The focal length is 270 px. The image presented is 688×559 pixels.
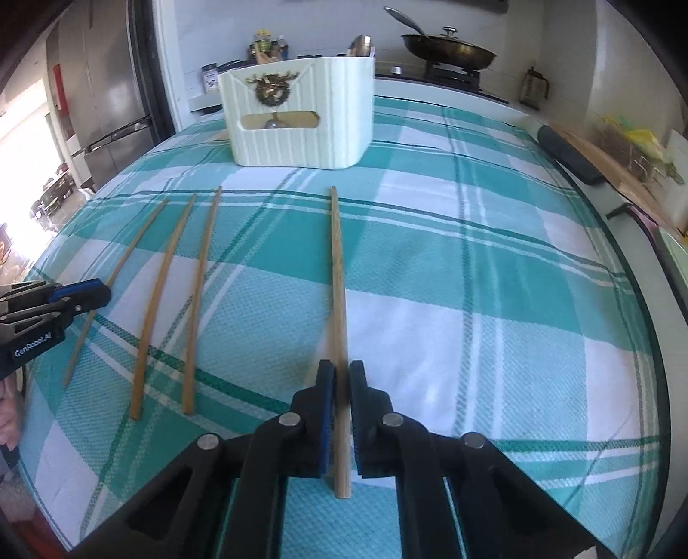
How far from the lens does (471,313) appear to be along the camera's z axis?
0.146 m

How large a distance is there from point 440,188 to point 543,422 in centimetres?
22.1

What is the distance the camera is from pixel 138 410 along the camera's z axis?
107 mm

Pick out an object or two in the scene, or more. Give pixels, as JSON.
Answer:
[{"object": "fridge", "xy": [102, 99]}, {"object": "spoon", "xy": [361, 45]}, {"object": "cutting board", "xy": [618, 171]}, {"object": "wok", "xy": [446, 53]}]

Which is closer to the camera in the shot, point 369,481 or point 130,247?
point 369,481

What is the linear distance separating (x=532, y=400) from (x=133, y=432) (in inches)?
8.80

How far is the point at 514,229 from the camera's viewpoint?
197mm

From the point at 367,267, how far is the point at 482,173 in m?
0.225

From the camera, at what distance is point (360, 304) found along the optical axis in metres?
0.152

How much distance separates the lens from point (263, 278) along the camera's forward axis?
0.541 ft

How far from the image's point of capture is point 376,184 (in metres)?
0.237

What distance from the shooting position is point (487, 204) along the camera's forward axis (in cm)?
22.0

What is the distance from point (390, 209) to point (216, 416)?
195 mm

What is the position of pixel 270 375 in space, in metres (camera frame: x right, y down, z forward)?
(-0.035, 0.039, 0.126)

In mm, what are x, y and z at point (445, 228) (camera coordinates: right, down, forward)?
(85, -55, 195)

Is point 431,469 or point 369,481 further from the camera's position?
point 369,481

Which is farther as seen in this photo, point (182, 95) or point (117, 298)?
point (182, 95)

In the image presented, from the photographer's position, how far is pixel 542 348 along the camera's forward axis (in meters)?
0.127
